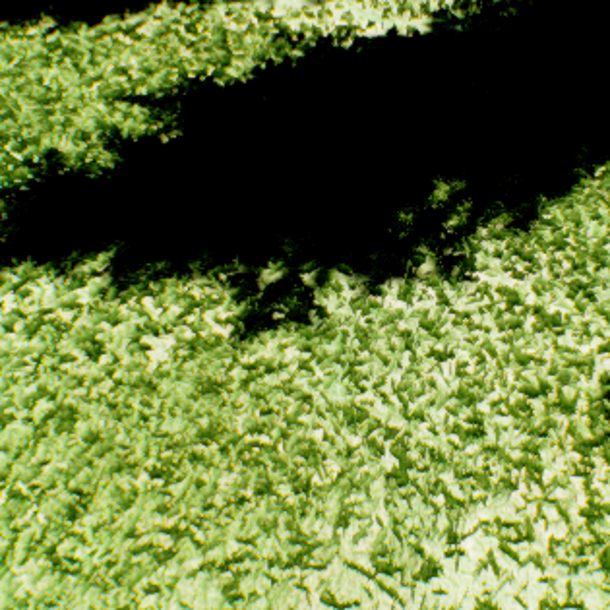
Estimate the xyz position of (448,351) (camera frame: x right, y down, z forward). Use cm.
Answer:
(89, 28, 376)

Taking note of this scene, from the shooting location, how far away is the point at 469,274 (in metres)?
4.12

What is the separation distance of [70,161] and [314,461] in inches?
128

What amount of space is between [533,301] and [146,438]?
242 centimetres

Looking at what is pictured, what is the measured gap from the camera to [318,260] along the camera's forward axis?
14.3 feet

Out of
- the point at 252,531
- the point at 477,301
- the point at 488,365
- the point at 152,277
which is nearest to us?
the point at 252,531

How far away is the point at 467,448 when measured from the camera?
3.36 metres

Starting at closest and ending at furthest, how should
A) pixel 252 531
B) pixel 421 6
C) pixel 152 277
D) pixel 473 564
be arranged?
pixel 473 564 → pixel 252 531 → pixel 152 277 → pixel 421 6

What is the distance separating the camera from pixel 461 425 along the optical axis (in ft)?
11.1

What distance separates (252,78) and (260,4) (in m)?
1.82

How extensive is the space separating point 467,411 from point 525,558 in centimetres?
78

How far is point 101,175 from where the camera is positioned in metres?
5.05

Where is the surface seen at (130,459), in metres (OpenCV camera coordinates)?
(-0.88, 0.79, 3.58)

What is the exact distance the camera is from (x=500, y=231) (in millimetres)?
4217

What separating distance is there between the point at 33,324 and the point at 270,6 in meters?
4.72

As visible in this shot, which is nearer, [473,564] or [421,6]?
[473,564]

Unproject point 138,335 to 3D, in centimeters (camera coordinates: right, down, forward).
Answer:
(-97, 17, 403)

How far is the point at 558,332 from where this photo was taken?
3687 millimetres

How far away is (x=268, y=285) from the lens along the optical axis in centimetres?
418

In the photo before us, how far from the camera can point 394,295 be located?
405cm

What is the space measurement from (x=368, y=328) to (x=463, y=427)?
2.70 feet
